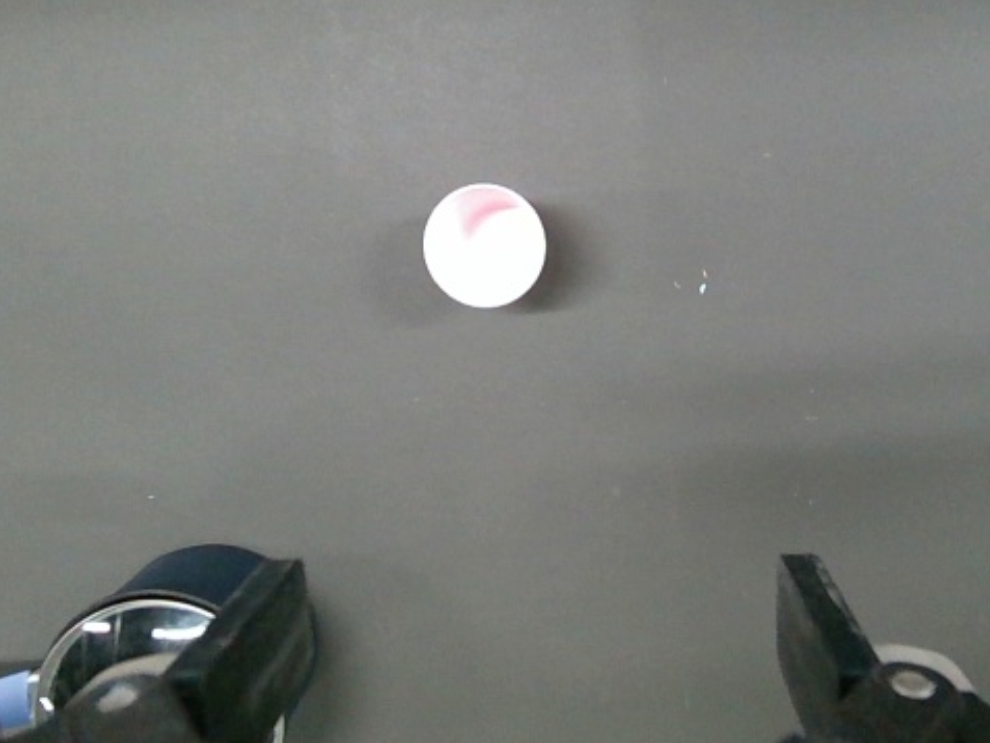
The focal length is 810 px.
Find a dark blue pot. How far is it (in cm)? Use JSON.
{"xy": [154, 613], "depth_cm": 55.3}
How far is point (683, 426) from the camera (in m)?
0.603
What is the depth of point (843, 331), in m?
0.591
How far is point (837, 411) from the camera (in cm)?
60.1
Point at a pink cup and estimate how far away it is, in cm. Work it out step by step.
Position in the image: (484, 248)
Edge pixels: (484, 183), (484, 308)
Size in the image = 308 - 183 = 125 px
Real size: about 7.9 cm
Depth = focal length * real size / size in the image = 810 * 7.9 / 125 = 51.2 cm
